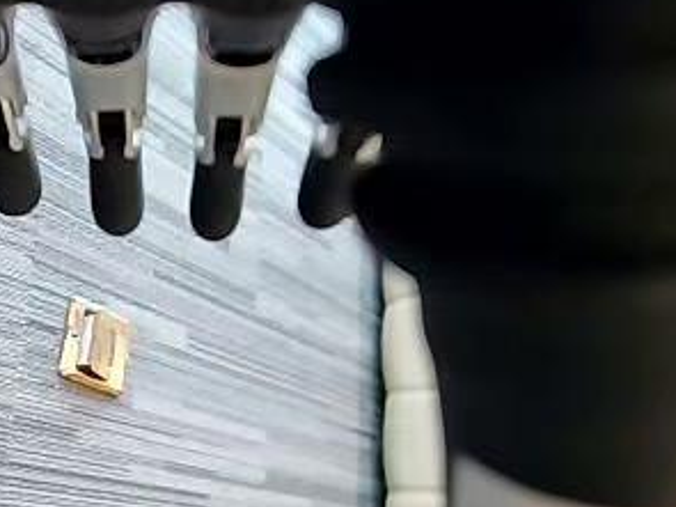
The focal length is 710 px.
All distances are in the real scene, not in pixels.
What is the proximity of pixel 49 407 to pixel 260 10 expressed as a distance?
83.2 cm

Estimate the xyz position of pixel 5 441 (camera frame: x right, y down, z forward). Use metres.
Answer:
(-0.383, 0.216, 0.760)

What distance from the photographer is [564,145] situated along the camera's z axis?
0.183 feet

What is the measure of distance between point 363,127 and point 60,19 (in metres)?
0.052

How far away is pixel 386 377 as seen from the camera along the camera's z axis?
4.895 feet

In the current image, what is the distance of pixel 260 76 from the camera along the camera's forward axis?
5.42 inches

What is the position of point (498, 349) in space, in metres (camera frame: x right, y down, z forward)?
(0.013, 0.008, 0.059)

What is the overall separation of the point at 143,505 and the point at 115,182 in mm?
851

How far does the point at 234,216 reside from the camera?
17.1 cm

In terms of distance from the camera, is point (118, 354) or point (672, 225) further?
point (118, 354)

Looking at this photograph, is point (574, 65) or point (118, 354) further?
point (118, 354)

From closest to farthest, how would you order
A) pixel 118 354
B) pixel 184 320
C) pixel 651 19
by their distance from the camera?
pixel 651 19, pixel 118 354, pixel 184 320

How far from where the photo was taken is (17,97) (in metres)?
0.132

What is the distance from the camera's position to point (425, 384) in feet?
4.708

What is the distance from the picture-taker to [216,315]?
1124 mm

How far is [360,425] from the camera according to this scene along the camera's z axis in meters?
1.450

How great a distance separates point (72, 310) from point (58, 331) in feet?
0.119

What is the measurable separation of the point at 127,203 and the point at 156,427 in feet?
2.817

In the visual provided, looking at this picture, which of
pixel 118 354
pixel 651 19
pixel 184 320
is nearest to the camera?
pixel 651 19

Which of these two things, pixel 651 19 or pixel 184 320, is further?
pixel 184 320

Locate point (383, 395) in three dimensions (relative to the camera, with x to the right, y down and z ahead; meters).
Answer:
(0.096, 0.309, 1.546)

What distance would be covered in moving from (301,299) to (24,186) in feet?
3.883

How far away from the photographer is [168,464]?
967 mm
